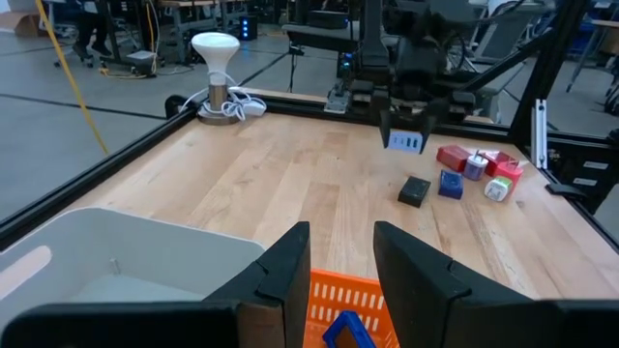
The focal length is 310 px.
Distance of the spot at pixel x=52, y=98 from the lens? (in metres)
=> 3.06 m
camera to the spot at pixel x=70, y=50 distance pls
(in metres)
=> 4.28 m
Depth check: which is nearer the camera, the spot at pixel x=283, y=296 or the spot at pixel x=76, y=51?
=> the spot at pixel x=283, y=296
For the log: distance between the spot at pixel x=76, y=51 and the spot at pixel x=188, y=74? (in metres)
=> 1.46 m
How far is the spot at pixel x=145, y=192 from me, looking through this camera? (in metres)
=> 0.45 m
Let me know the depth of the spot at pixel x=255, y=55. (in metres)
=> 4.78 m
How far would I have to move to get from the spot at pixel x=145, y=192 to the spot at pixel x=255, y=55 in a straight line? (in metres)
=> 4.76 m
